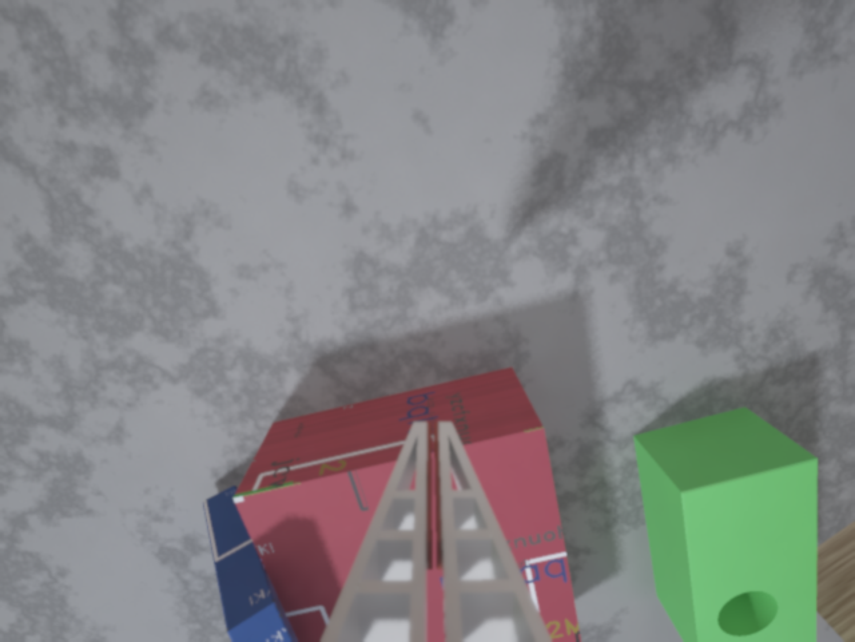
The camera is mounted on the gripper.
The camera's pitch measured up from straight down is 19°.
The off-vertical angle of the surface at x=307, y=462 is 0°.
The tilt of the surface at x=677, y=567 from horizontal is 90°.
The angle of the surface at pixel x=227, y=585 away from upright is 0°.
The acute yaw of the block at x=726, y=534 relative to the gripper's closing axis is 76°.
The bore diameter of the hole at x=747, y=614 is 2.4cm.
